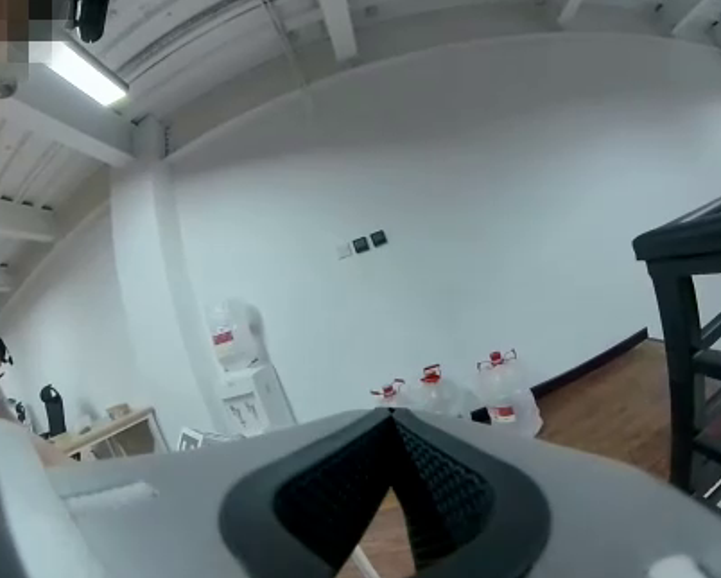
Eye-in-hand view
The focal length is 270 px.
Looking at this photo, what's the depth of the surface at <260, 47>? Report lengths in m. 1.558
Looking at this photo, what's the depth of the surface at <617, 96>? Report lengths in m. 1.343
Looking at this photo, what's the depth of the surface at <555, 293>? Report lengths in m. 1.537
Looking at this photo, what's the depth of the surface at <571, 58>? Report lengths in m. 1.388
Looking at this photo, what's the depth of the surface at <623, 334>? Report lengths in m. 1.444
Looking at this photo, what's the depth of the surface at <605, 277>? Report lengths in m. 1.463
